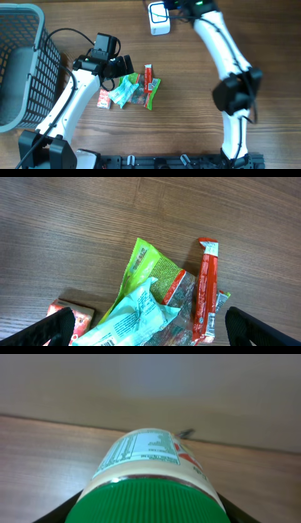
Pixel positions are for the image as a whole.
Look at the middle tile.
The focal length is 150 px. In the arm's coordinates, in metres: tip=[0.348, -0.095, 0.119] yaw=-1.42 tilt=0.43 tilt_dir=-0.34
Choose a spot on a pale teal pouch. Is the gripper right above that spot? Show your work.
Pale teal pouch: pixel (136, 315)
Spot straight below the gripper: (132, 279)
Gap right in the picture: about 0.002 m
Gap up in the picture: about -0.037 m
Picture right, in the arm's axes = (cos(yaw), sin(yaw)) = (cos(-1.42), sin(-1.42)) = (0.150, -0.989)
Picture up, in the arm's axes = (-sin(yaw), cos(yaw)) = (0.989, 0.150)
Move = gap right * picture right + gap up * picture up = 0.002 * (0.150, -0.989) + (-0.037) * (0.989, 0.150) = (-0.036, -0.008) m
Target = tip + move = (0.348, -0.095) + (-0.036, -0.008) = (0.312, -0.103) m
Length of the move = sqrt((-0.036)^2 + (-0.008)^2) = 0.037 m
Lined up (within 0.02 m)? 0.037 >= 0.02, so no
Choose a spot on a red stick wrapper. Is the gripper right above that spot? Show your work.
Red stick wrapper: pixel (206, 290)
Spot straight below the gripper: (132, 279)
Gap right in the picture: about 0.103 m
Gap up in the picture: about -0.016 m
Picture right, in the arm's axes = (cos(yaw), sin(yaw)) = (cos(-1.42), sin(-1.42)) = (0.150, -0.989)
Picture up, in the arm's axes = (-sin(yaw), cos(yaw)) = (0.989, 0.150)
Move = gap right * picture right + gap up * picture up = 0.103 * (0.150, -0.989) + (-0.016) * (0.989, 0.150) = (0.000, -0.104) m
Target = tip + move = (0.348, -0.095) + (0.000, -0.104) = (0.348, -0.199) m
Length of the move = sqrt(0.000^2 + (-0.104)^2) = 0.104 m
Lined up (within 0.02 m)? 0.104 >= 0.02, so no
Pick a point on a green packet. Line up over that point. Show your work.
Green packet: pixel (150, 268)
Spot straight below the gripper: (132, 279)
Gap right in the picture: about 0.025 m
Gap up in the picture: about 0.014 m
Picture right, in the arm's axes = (cos(yaw), sin(yaw)) = (cos(-1.42), sin(-1.42)) = (0.150, -0.989)
Picture up, in the arm's axes = (-sin(yaw), cos(yaw)) = (0.989, 0.150)
Move = gap right * picture right + gap up * picture up = 0.025 * (0.150, -0.989) + 0.014 * (0.989, 0.150) = (0.018, -0.023) m
Target = tip + move = (0.348, -0.095) + (0.018, -0.023) = (0.366, -0.118) m
Length of the move = sqrt(0.018^2 + (-0.023)^2) = 0.029 m
Lined up to begin with (within 0.02 m)? 0.029 >= 0.02, so no
